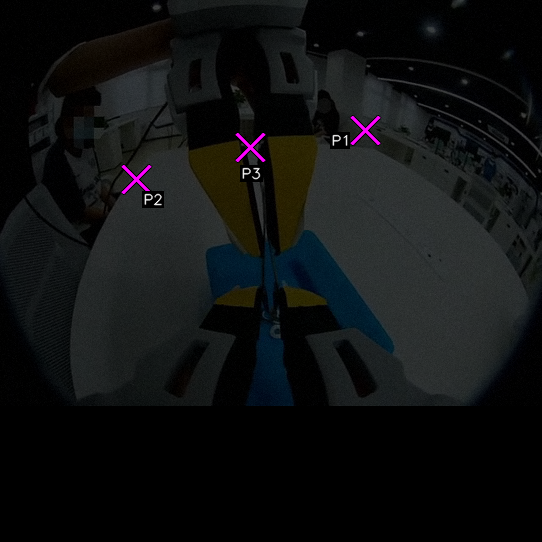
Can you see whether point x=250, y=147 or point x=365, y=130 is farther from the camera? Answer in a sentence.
Point x=365, y=130 sits farther back.
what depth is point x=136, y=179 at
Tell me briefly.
0.38 meters or so.
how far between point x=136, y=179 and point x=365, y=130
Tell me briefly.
Roughly 3.38 meters.
